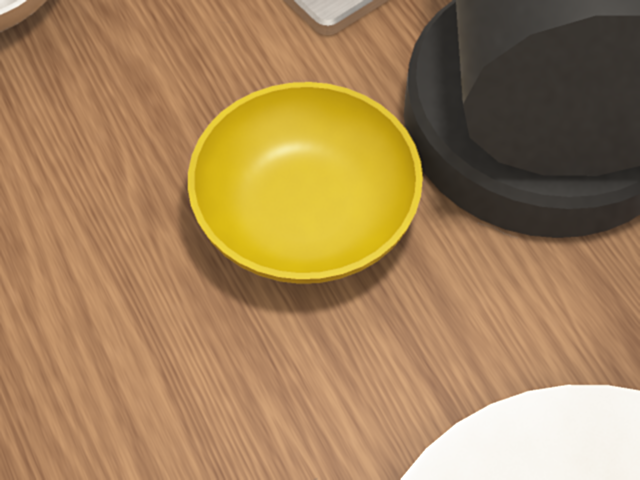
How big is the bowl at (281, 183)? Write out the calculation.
Physical size ≈ 10.9 cm
Edges: (188, 183), (421, 183)
Size in pixels = 421 − 188 = 233 px
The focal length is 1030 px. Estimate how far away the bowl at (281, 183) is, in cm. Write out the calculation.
Distance from the camera = focal length × physical size / size in pixels = 1030 × 10.9 / 233 = 48.2 cm
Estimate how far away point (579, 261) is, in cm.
49.4
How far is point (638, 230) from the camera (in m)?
0.50
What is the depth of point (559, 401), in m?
0.44
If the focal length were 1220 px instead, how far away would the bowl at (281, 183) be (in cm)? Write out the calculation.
Distance from the camera = focal length × physical size / size in pixels = 1220 × 10.9 / 233 = 57.1 cm
